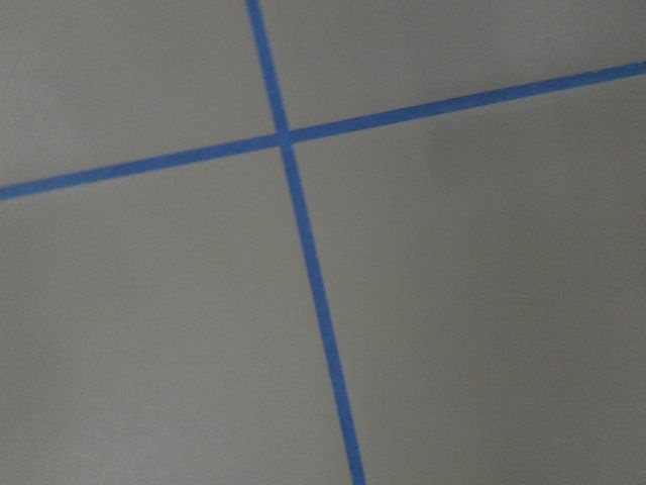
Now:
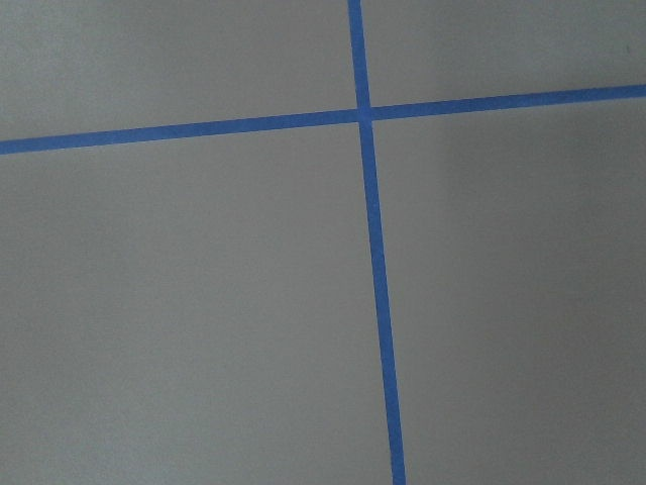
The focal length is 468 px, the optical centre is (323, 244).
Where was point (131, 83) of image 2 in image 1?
[43, 131]
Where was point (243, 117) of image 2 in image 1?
[161, 154]
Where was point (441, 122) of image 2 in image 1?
[363, 138]
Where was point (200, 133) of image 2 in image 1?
[118, 175]
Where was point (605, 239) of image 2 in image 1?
[543, 240]
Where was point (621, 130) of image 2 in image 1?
[549, 127]
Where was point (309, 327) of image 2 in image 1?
[251, 360]
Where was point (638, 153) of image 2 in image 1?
[569, 147]
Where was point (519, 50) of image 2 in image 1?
[435, 55]
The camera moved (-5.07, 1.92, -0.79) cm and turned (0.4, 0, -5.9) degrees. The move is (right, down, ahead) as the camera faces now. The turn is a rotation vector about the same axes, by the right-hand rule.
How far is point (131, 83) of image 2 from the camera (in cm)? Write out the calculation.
Same point in image 1: (43, 131)
Lens distortion: small
With the camera's turn undone = (43, 131) rotated by (-0.4, 0, 5.9) degrees = (56, 106)
Shift in x = 56 - 131 = -75 px
Pixels from centre = 56 - 323 = -267 px
Depth = (focal length × move right - pixels from centre × move ahead) / shift = (468 × (-5.07) - (-267) × (-0.79)) / (-75) = (-2372.76 - 210.93) / (-75) = -2583.69 / (-75) = 34.4 cm
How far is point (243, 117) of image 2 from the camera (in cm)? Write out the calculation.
Same point in image 1: (161, 154)
Lens distortion: small
With the camera's turn undone = (161, 154) rotated by (-0.4, 0, 5.9) degrees = (171, 141)
Shift in x = 171 - 243 = -72 px
Pixels from centre = 171 - 323 = -152 px
Depth = (focal length × move right - pixels from centre × move ahead) / shift = (468 × (-5.07) - (-152) × (-0.79)) / (-72) = (-2372.76 - 120.08) / (-72) = -2492.84 / (-72) = 34.6 cm
